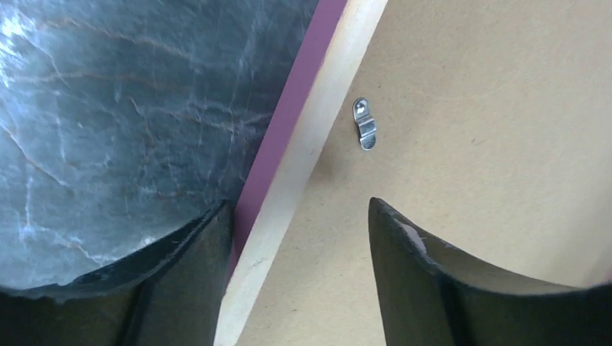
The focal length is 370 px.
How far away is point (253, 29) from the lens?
12.7 cm

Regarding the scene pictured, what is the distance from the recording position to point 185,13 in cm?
11.5

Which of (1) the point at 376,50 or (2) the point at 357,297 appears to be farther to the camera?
(2) the point at 357,297

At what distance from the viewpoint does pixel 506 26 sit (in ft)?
0.545

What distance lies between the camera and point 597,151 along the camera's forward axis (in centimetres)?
25.1

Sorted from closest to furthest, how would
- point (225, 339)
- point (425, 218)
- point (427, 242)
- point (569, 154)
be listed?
point (427, 242), point (225, 339), point (425, 218), point (569, 154)

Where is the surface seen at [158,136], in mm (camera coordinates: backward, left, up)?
(-128, 52, 13)

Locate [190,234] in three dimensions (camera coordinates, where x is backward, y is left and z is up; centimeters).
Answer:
(-10.5, 3.3, -1.8)

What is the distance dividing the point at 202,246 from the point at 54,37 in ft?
0.243

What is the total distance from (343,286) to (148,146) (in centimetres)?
11.8

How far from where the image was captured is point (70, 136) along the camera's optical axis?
11.5cm

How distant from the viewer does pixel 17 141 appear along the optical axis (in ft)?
0.357

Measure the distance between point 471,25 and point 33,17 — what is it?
0.161 meters

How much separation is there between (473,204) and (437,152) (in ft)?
0.172

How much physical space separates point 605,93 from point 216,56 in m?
0.242

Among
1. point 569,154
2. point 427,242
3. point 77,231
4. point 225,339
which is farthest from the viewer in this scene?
point 569,154

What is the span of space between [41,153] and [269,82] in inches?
3.11

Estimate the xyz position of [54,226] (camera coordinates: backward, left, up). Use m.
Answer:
(-0.124, 0.086, -0.018)

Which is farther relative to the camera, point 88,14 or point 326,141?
point 326,141

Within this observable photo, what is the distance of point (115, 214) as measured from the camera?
131 millimetres

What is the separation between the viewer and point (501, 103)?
18.6cm

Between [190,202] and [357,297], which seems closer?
[190,202]

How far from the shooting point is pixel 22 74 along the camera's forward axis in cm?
10.3
